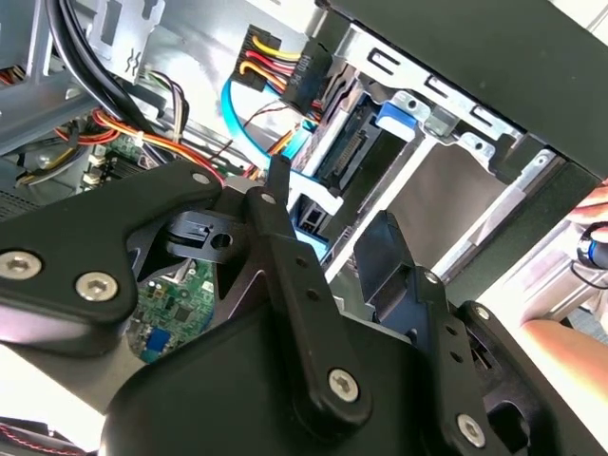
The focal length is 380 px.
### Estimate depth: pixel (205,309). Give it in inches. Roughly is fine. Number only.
16

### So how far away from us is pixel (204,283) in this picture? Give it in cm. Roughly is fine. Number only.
39

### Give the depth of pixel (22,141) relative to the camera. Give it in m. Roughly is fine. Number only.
0.21

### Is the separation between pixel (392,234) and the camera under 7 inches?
yes

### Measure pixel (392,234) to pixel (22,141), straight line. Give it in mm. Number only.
207

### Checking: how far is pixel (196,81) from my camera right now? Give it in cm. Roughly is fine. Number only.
30

